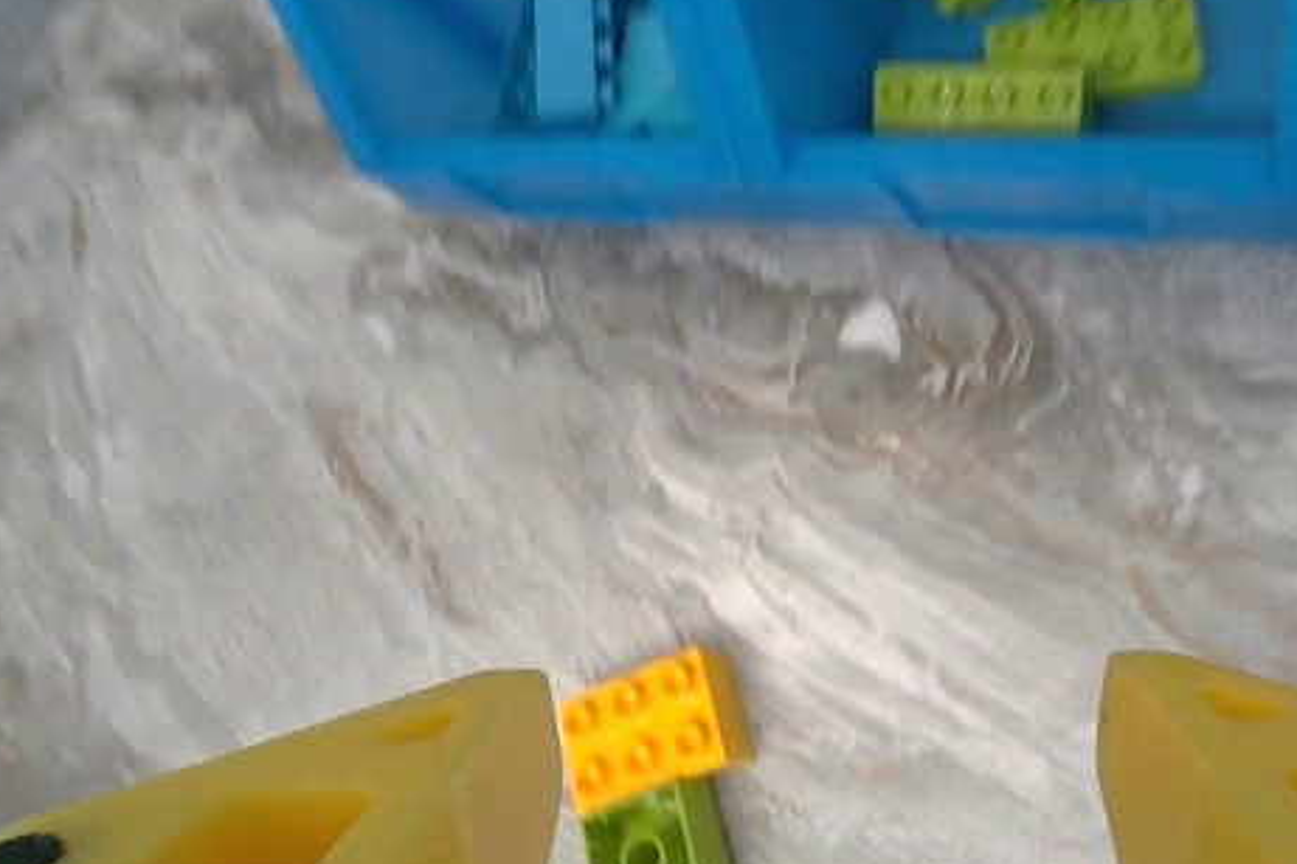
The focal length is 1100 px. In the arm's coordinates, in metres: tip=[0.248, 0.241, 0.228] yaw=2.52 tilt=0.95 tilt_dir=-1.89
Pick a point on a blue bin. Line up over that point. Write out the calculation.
Blue bin: at (1093, 184)
Where the gripper would land: (1157, 779)
Gap right in the image: about 0.011 m (measured parallel to the ground, though from here the point appears left of the landing spot)
Gap up in the image: about 0.136 m
Image right, in the arm's axes = (cos(yaw), sin(yaw)) = (cos(2.52), sin(2.52)) = (-0.813, 0.582)
Image up, in the arm's axes = (-sin(yaw), cos(yaw)) = (-0.582, -0.813)
Move = gap right * image right + gap up * image up = 0.011 * (-0.813, 0.582) + 0.136 * (-0.582, -0.813) = (-0.088, -0.104) m
New position = tip + move = (0.248, 0.241) + (-0.088, -0.104) = (0.160, 0.137) m
Distance to move = sqrt((-0.088)^2 + (-0.104)^2) = 0.136 m
Lined up already (within 0.02 m)? 0.136 >= 0.02, so no
